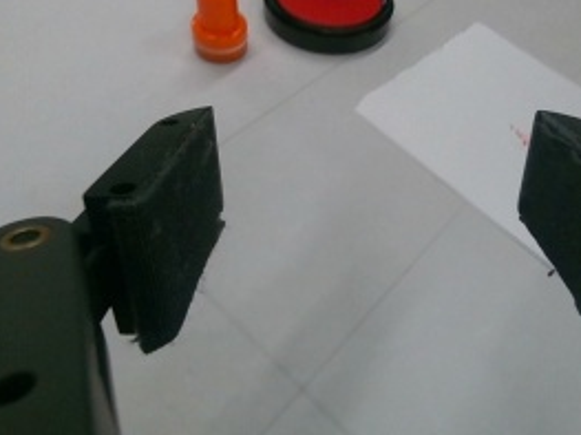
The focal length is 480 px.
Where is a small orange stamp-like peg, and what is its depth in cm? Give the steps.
Location: (217, 25)
Opposite edges: (195, 15), (241, 15)
Span in pixels = 241 − 195 = 46 px
Real span ≈ 2.1 cm
Depth = focal length × real span ÷ span in pixels = 480 × 2.1 ÷ 46 = 21.9 cm
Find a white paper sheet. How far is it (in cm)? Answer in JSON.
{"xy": [456, 107], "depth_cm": 22.9}
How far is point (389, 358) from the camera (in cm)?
15.6
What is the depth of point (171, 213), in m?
0.09
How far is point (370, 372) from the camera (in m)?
0.15
